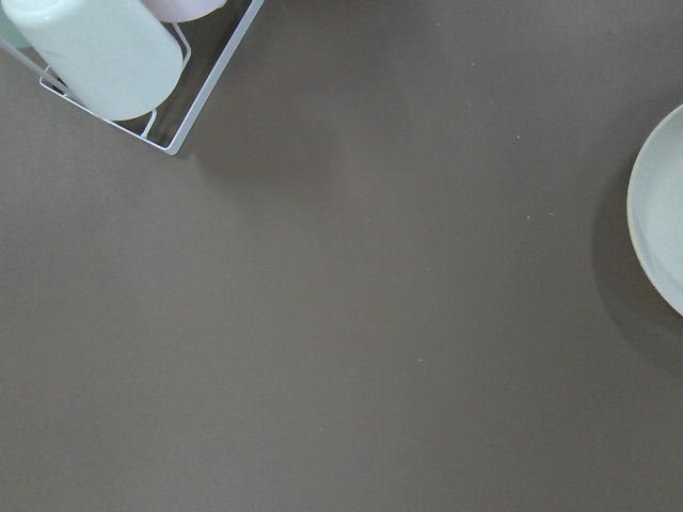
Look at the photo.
How far does the camera sit from point (279,190)? Tell me briefly.
=> 40.7 centimeters from the camera.
So how far away from us is point (328,44) in this picture? Tell me briefly.
=> Roughly 41.8 centimeters from the viewpoint.
How much distance separates the camera from point (431,99)? Tell me briefly.
=> About 40.6 centimeters.
Point (26,80) or point (439,489), farther from camera? Tell me briefly.
=> Point (26,80) is deeper.
Please tell me the depth of point (352,433) as seen from the camera. Tell me briefly.
=> Roughly 38.1 centimeters.
Camera distance of point (296,282)? Tell me briefly.
=> 39.7 centimeters.
Quick check: how far is point (279,190) from point (26,80)? Tell me briefly.
=> It's about 24.9 centimeters.
